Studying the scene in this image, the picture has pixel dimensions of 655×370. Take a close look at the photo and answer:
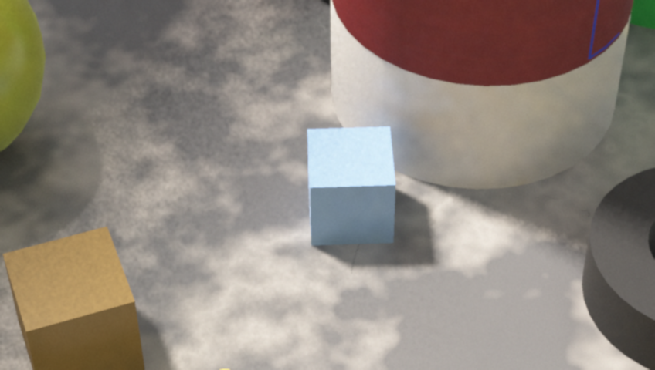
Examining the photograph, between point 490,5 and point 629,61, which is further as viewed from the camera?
point 629,61

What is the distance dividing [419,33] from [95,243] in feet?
0.336

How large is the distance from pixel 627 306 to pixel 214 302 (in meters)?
0.110

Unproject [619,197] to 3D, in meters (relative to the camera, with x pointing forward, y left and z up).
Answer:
(0.416, -0.079, -0.003)

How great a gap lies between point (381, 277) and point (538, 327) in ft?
0.149

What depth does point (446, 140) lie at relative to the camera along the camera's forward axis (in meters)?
0.434

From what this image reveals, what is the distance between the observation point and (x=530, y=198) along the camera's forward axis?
443 mm

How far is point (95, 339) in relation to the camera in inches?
15.14

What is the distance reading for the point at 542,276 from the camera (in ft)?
1.384

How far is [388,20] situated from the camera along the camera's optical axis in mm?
414

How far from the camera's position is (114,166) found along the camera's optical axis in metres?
0.454

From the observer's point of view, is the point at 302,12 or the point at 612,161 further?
the point at 302,12

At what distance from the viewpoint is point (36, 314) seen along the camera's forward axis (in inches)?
14.85

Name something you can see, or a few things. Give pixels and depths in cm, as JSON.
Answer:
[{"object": "cube", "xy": [75, 304], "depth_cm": 38.0}]

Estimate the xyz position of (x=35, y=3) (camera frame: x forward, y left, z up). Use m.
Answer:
(0.508, 0.097, 0.060)

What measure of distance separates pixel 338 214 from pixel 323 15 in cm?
10.3

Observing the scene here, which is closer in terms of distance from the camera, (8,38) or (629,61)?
(8,38)

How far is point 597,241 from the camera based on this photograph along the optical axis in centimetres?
40.5
